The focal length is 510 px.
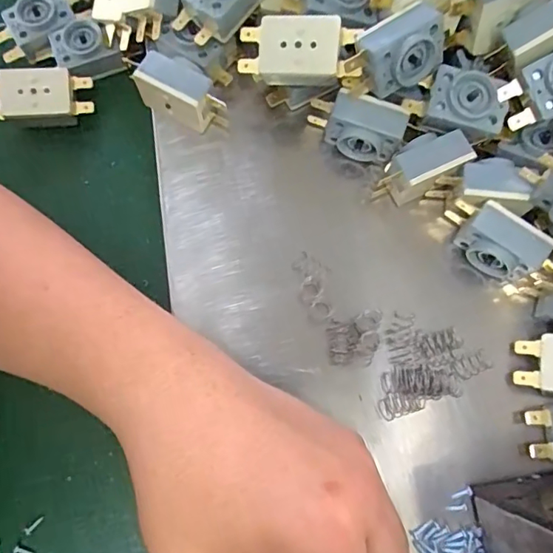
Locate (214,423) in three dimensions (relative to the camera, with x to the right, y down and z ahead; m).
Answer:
(-0.022, 0.053, 0.181)

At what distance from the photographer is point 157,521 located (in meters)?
0.176

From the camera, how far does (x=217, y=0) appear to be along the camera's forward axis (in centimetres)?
24.1

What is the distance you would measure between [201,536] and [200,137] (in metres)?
0.189

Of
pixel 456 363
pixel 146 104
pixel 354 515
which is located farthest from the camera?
pixel 146 104

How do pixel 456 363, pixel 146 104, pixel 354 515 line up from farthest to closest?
pixel 146 104 → pixel 456 363 → pixel 354 515

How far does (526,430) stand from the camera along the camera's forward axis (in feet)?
0.801

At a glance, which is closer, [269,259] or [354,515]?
[354,515]

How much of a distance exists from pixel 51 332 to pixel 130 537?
12.0 cm

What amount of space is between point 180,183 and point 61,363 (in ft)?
0.371

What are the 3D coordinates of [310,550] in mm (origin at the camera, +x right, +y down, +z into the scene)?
(10, 82, 152)

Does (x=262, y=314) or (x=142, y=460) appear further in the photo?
(x=262, y=314)

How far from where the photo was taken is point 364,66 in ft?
0.777

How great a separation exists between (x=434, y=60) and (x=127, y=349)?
18.9 centimetres

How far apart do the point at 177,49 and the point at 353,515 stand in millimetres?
227

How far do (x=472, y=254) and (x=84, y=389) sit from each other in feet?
0.610

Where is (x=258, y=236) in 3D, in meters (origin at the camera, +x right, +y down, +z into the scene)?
(-0.009, -0.020, 0.258)

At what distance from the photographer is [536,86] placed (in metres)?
0.236

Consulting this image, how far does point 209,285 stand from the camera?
0.251m

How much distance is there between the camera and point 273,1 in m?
0.265

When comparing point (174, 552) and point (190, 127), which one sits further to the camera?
point (190, 127)

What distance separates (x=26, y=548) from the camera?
0.243 meters

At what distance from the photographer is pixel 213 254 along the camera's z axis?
0.255 m
